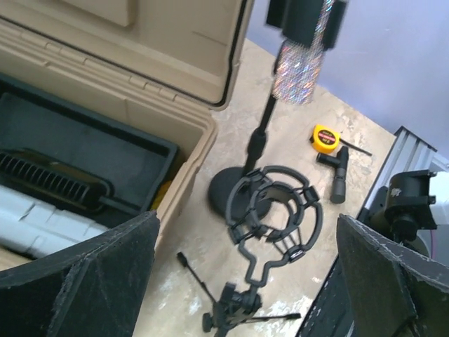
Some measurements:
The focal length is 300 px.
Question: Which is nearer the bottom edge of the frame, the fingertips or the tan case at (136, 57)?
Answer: The fingertips are closer to the bottom edge than the tan case at (136, 57).

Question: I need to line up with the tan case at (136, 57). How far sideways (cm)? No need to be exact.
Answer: Just about 15 centimetres left.

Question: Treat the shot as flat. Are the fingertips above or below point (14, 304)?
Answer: The fingertips appear above point (14, 304) in the shot.

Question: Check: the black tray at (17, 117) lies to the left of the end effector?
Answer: yes

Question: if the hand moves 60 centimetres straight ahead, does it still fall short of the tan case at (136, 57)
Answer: no

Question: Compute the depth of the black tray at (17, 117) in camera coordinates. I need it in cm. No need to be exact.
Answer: About 42 centimetres from the camera.

